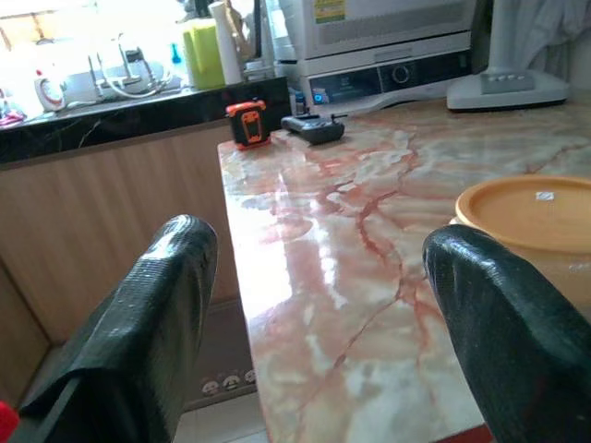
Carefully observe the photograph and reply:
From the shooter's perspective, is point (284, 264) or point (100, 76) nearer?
point (284, 264)

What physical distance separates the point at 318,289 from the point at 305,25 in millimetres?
924

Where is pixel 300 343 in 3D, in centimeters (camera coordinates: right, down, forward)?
(0.1, 9.2, 27.5)

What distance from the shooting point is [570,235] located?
0.862 feet

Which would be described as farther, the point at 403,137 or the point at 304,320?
the point at 403,137

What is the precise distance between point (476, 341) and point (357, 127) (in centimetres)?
78.8

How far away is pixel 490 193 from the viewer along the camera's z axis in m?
0.320

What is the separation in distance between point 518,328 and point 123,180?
128.0 centimetres

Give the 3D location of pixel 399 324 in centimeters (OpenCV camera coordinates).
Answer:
(7.4, 7.7, 27.4)

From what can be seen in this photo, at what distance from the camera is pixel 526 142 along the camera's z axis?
22.47 inches

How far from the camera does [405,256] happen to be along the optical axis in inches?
13.88

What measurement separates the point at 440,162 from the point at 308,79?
66.7 centimetres

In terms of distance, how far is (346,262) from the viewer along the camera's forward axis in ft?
1.179

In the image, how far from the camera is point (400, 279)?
0.323 metres

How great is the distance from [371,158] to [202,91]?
723 mm

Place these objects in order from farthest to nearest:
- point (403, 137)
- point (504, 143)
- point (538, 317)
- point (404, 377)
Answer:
point (403, 137) > point (504, 143) > point (404, 377) > point (538, 317)

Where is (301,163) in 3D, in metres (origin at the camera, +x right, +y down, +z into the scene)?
(0.005, -0.097, 0.652)

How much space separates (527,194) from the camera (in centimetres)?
31.6

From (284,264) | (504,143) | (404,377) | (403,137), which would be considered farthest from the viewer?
(403,137)

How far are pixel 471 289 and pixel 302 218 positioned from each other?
0.382 m

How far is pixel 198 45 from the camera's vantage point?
1156 millimetres

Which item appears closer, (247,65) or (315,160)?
(315,160)

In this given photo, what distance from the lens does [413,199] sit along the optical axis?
45.5 cm
